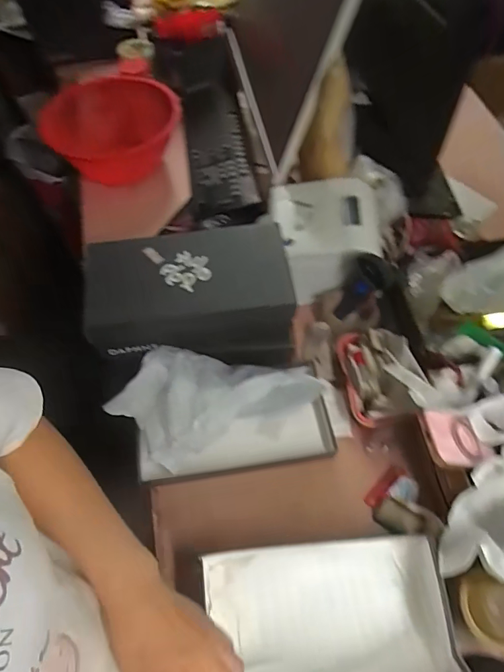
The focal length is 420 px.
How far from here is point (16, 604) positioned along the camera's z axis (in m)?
0.222

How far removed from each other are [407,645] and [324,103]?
78.6cm

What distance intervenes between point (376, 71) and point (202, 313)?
0.640 metres

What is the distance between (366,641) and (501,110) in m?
1.624

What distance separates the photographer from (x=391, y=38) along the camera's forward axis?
32.44 inches

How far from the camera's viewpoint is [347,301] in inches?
31.10

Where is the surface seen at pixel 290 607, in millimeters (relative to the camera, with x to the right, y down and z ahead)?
(51, 367, 522)

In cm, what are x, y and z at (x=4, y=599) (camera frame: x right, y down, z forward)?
(-13.9, 14.9, 21.5)

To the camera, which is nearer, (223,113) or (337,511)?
(337,511)

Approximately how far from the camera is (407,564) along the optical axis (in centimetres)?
51.7

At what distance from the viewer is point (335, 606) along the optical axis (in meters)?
0.517

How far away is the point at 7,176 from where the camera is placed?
4.437 feet

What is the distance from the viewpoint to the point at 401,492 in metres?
0.606

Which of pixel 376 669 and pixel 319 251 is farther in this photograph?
pixel 319 251

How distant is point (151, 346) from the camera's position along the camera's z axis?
63.4 cm

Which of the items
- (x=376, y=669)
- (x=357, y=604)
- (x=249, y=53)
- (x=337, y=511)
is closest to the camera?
(x=376, y=669)

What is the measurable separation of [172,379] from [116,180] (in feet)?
1.794

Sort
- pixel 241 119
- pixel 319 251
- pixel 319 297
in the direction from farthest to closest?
1. pixel 241 119
2. pixel 319 297
3. pixel 319 251

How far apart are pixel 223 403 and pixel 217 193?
57.1 cm

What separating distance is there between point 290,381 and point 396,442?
0.197m

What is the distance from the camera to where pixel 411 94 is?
92.2cm

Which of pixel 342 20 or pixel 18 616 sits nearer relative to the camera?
pixel 18 616

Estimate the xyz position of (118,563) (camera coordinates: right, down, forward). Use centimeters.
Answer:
(-11.0, 19.0, 32.3)
